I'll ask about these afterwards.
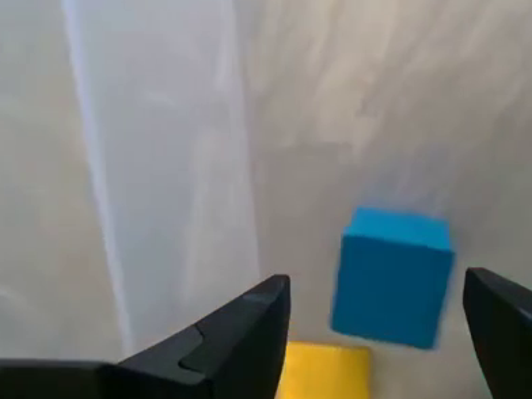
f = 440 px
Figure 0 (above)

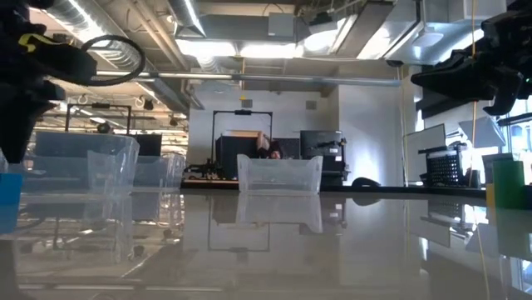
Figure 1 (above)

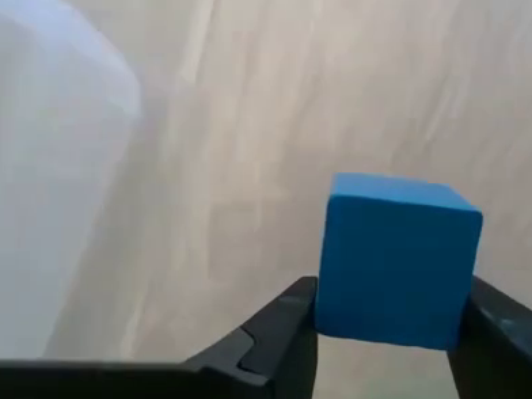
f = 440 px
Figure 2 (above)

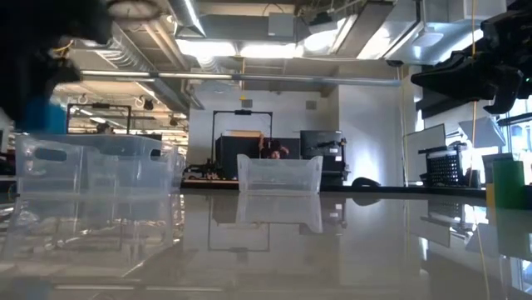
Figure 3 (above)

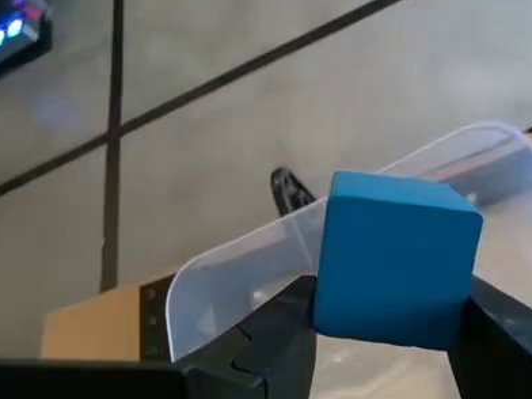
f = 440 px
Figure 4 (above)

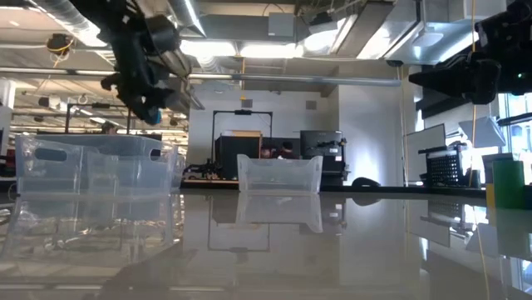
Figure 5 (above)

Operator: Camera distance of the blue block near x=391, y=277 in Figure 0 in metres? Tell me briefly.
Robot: Roughly 0.115 m.
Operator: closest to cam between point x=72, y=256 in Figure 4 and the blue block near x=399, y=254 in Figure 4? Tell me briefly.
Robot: The blue block near x=399, y=254 in Figure 4 is closer to the camera.
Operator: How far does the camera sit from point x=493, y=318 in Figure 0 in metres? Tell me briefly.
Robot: I'd estimate 0.083 m.
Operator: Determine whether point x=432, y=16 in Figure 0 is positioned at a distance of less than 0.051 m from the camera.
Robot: nope
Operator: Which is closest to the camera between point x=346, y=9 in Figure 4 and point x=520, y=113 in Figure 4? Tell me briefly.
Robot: Going with point x=520, y=113 in Figure 4.
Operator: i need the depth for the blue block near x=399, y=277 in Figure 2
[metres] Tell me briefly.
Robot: About 0.081 m.
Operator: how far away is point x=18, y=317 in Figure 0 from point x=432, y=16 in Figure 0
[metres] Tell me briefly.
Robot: roughly 0.196 m
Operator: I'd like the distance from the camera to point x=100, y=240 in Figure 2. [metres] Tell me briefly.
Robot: Point x=100, y=240 in Figure 2 sits about 0.201 m away.
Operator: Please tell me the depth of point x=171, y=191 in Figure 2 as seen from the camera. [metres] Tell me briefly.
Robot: 0.197 m from the camera.
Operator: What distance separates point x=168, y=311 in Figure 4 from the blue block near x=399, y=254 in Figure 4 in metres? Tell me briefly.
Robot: ~0.178 m
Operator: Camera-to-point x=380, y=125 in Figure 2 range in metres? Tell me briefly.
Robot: It's about 0.188 m away.
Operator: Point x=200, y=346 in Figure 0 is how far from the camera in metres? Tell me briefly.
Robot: It's 0.065 m away.
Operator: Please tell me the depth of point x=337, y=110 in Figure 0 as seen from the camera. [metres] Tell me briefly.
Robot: It's about 0.139 m away.
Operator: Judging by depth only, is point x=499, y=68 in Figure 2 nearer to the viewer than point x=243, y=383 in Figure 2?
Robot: nope
